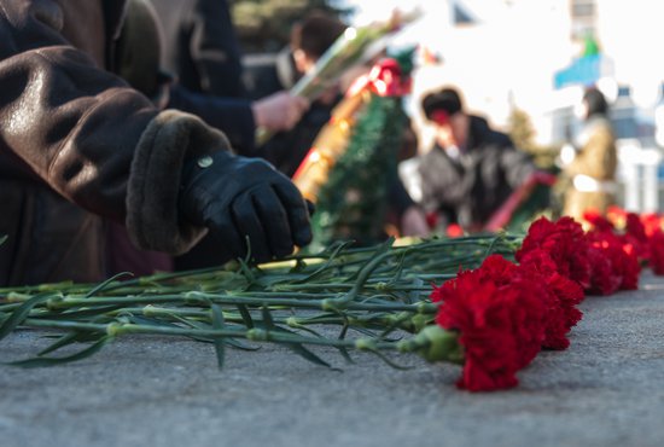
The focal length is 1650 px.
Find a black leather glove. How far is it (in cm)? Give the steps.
Pixel: (245, 205)
Edges: (184, 173), (310, 241)
Size in pixels = sqrt((310 - 184)^2 + (241 - 173)^2) = 143 px
Actual size: about 11.1 cm
Depth = focal length * actual size / size in pixels = 1650 * 11.1 / 143 = 128.1 cm
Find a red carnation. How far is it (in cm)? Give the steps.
Pixel: (493, 324)
Edges: (481, 267), (506, 387)
Size in pixels = sqrt((506 - 481)^2 + (387 - 267)^2) = 123 px
Actual size: about 7.7 cm
Depth = focal length * actual size / size in pixels = 1650 * 7.7 / 123 = 103.3 cm
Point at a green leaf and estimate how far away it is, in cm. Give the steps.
Pixel: (63, 359)
Edges: (5, 364), (114, 338)
Size in pixels = sqrt((114 - 5)^2 + (364 - 338)^2) = 112 px
Actual size: about 7.4 cm
Depth = focal length * actual size / size in pixels = 1650 * 7.4 / 112 = 109.0 cm
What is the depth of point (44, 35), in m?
1.39
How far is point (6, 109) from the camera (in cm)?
134.9
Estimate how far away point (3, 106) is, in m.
1.35
